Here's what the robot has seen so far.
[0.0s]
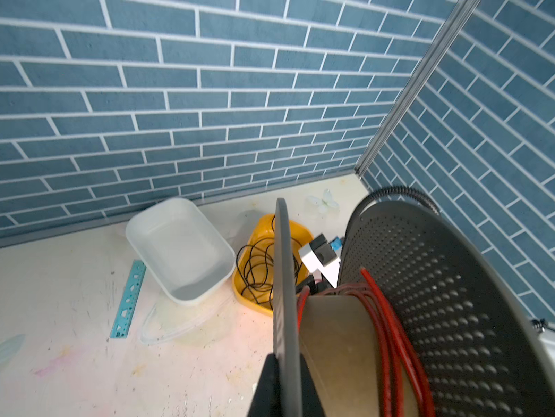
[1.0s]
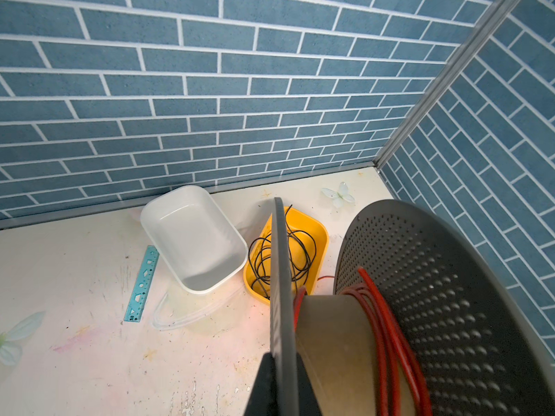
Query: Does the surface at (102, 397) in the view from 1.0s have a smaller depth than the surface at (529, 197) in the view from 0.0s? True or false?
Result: true
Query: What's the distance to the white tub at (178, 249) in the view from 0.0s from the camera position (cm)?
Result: 58.9 centimetres
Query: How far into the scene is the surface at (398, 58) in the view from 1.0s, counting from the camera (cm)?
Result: 59.1 centimetres
